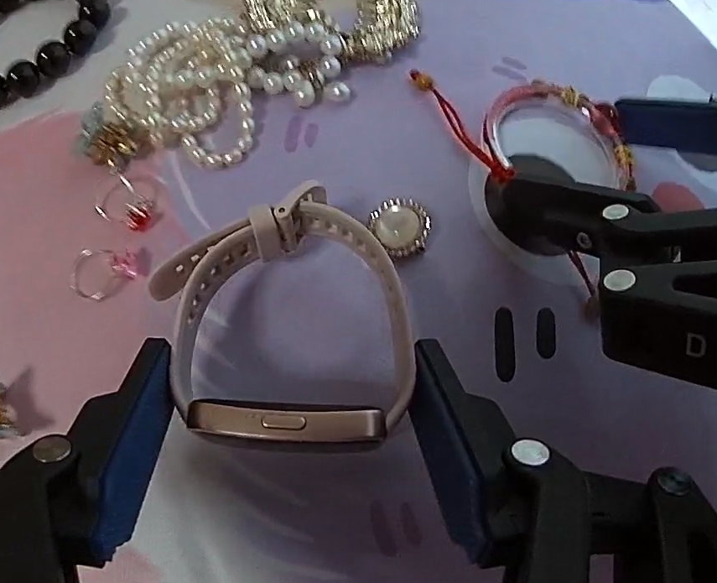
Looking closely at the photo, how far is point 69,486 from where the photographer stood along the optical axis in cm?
7.0

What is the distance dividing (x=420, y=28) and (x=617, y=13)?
122mm

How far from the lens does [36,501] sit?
0.202 feet

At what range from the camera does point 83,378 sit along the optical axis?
135 mm

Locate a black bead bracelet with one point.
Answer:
(23, 39)

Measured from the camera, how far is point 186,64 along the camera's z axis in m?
0.173

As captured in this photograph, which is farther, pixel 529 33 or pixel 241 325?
pixel 529 33

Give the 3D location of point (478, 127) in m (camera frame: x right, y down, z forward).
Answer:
(0.046, -0.059, 0.181)

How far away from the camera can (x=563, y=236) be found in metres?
0.146

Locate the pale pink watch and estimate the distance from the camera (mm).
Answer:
(288,325), 148 mm

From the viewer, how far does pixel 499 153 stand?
0.575ft

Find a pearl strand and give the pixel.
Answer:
(195, 98)

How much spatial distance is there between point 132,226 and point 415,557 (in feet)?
0.430

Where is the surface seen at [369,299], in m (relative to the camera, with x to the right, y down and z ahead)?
(0.003, 0.003, 0.153)

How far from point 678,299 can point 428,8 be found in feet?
0.577

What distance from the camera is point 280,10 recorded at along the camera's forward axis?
7.55 inches

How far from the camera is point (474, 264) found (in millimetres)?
160

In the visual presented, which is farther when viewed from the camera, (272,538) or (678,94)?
(678,94)

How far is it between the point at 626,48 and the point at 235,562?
0.872ft

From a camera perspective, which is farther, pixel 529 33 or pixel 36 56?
pixel 529 33
